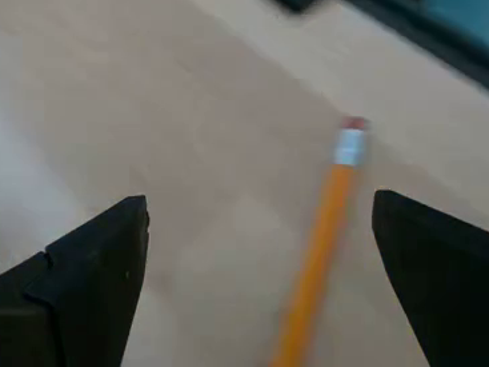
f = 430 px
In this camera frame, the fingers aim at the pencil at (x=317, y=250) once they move down.
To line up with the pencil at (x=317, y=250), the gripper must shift right.
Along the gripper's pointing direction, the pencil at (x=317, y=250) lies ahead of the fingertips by 2.3 centimeters.
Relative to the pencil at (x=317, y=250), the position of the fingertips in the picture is higher.
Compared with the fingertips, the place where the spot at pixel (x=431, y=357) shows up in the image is lower.
